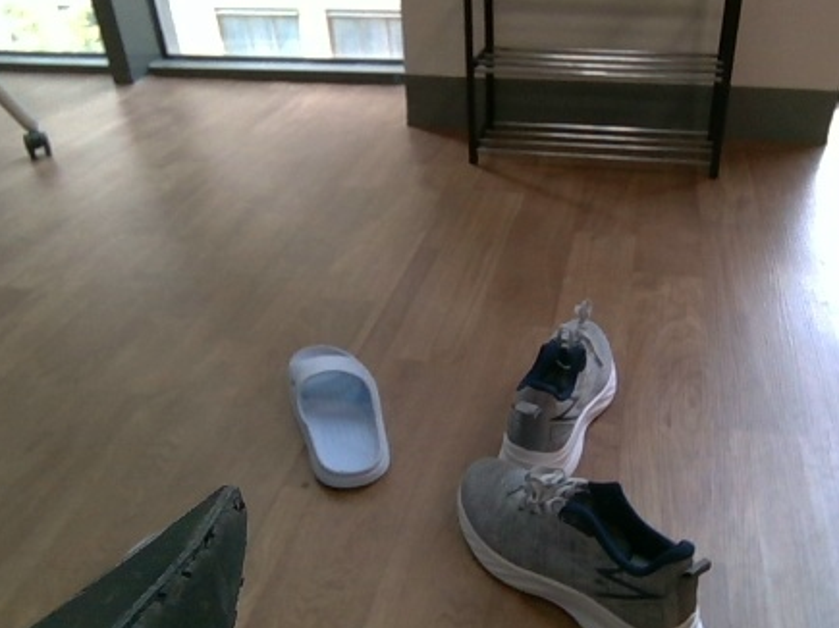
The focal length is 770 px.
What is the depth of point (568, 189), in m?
1.45
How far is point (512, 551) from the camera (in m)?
0.65
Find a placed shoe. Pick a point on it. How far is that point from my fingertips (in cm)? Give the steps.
Where the fingertips would meet: at (562, 512), depth ≈ 10.0 cm
Placed shoe: at (564, 538), depth ≈ 63.1 cm
Forward = object depth − fingertip depth = 63.1 − 10.0 = 53.1 cm
Right of the fingertips ≈ 4.3 cm
Down from the fingertips ≈ 14.0 cm
Total distance = √(forward² + right² + down²) = √(53.1² + 4.3² + 14.0²) = 55.1 cm
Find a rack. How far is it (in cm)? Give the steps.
Position in the image: (494, 62)
Edge pixels: (465, 23), (737, 23)
Size in the image = 737 − 465 = 272 px
Real size ≈ 54.3 cm
Depth = focal length × real size ÷ size in the image = 770 × 54.3 ÷ 272 = 153.7 cm
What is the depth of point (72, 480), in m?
0.80
